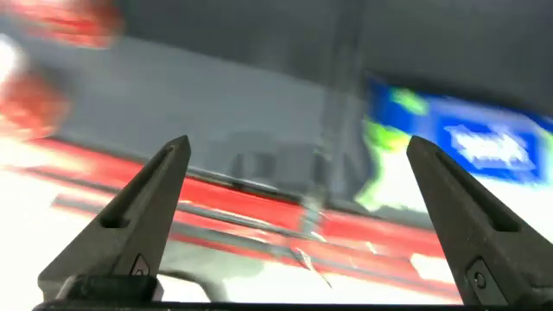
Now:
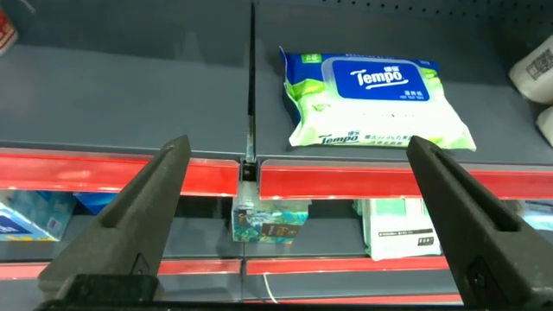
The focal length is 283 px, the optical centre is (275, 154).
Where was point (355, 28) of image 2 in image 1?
[468, 38]
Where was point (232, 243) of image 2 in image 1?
hidden
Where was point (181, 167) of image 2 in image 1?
on the gripper
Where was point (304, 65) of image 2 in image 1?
[390, 103]
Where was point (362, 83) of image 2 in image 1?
[455, 144]
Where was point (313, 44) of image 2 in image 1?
[408, 57]
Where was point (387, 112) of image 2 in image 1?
hidden
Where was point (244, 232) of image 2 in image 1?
hidden
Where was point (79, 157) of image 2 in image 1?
hidden
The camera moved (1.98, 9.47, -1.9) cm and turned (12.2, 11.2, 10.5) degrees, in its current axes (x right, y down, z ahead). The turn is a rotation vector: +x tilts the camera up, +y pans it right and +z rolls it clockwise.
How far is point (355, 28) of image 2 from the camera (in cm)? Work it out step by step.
Match in image 1: (468, 38)
Lens distortion: small
Corrected for the turn = (468, 38) rotated by (-12.2, -11.2, -10.5) degrees = (372, 88)
Shift in y = 88 - 28 = 60 px
Pixels from centre = 88 - 154 = -66 px
Depth = (focal length * move down - pixels from centre * move ahead) / shift = (283 * 9.47 - (-66) * (-1.9)) / 60 = (2680.01 - 125.4) / 60 = 2554.61 / 60 = 42.6 cm
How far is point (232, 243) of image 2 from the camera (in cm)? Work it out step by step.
Match in image 1: hidden, so can't triangulate
Estimated depth ~ 63.9 cm
